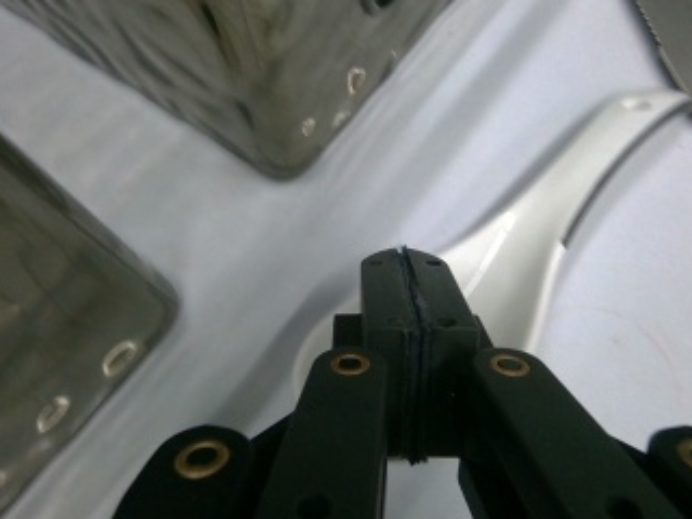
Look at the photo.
What is the distance between the camera and the surface at (526, 228)? Reply in plain English. Answer: From the viewpoint of this photo, the surface at (526, 228) is 5.0in away.
Do you think the white spoon seen at (533, 232) or the surface at (405, 375) is closer to the camera? Reply in plain English. Answer: Of the two, the white spoon seen at (533, 232) and the surface at (405, 375), the one nearest the camera is the surface at (405, 375).
Which is at less depth: the surface at (247, 401) or the surface at (405, 392)? Reply in plain English. Answer: From the camera's viewpoint, the closer of the surface at (247, 401) and the surface at (405, 392) is the surface at (405, 392).
distance from camera to the surface at (649, 284)? Reply in plain English. Answer: The surface at (649, 284) appears at a camera distance of 4.7in.
Where along the depth axis is the surface at (459, 187), counting from the camera? Reply in plain English. Answer: The z-distance from the camera to the surface at (459, 187) is 5.1in.
What distance is the surface at (141, 390) from the camera at? Reply in plain English. Answer: Judging by eye, the surface at (141, 390) is 4.5in from the camera.
